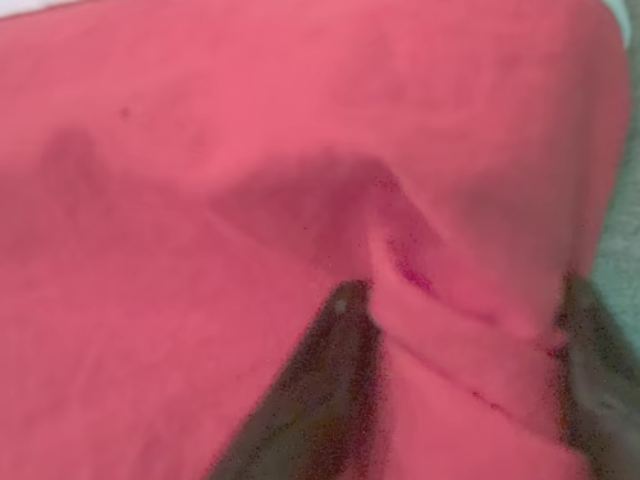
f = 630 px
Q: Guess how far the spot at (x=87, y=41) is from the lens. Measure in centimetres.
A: 16.0 cm
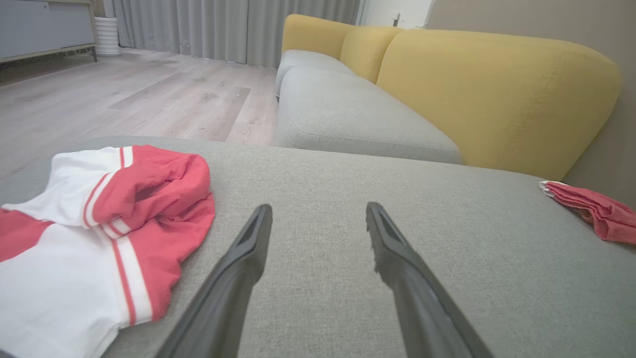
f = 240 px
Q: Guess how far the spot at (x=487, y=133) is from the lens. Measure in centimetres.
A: 71.9 cm
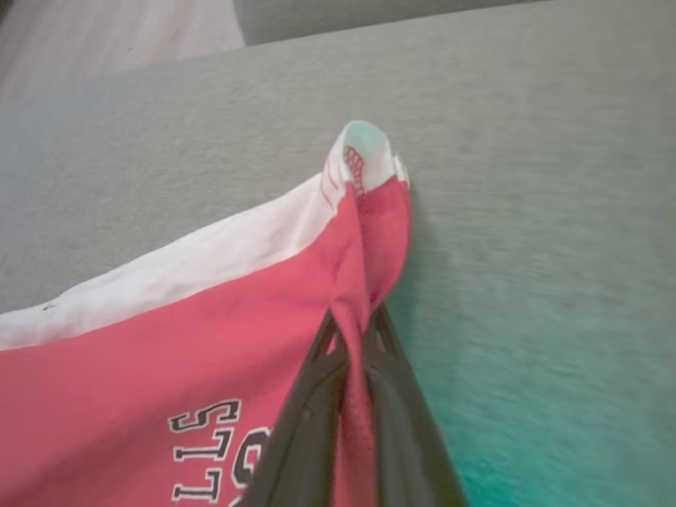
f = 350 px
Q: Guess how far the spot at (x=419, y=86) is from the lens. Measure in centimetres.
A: 15.6 cm
